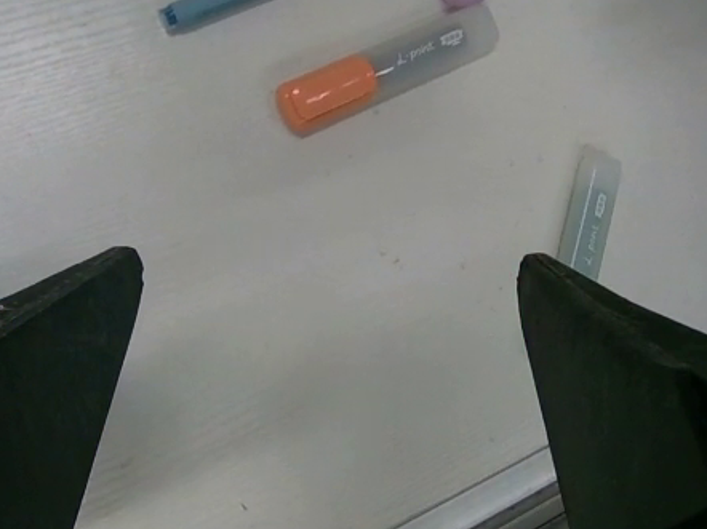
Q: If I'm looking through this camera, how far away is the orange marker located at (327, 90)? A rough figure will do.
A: about 280 millimeters
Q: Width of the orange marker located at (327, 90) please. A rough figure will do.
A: about 25 millimeters
